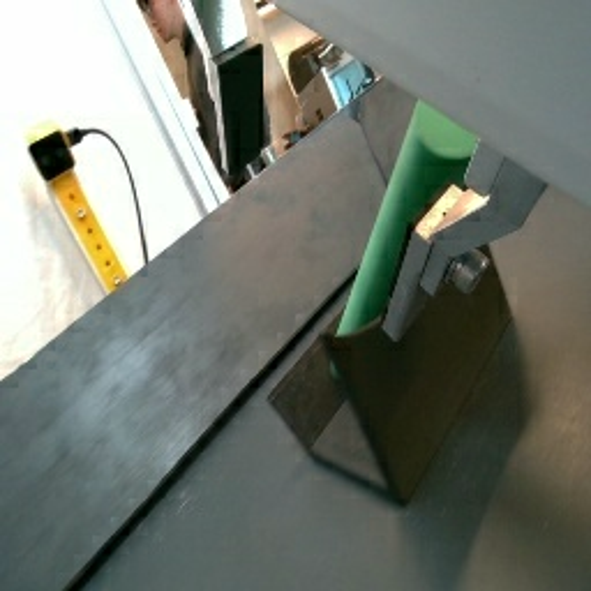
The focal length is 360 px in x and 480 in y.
Input: Between the point at x=35, y=155 and the point at x=587, y=289, what's the distance? Give it in centimetres. Just the number.
Output: 54.5
Input: Is the camera more than 20 centimeters away from the yellow power strip? Yes or no? If it isn't there, say 'None'.
Output: yes
Input: Checking: how far is the point at x=400, y=492 from the point at x=252, y=278? Give it in centimetres. Just the number.
Output: 30.7
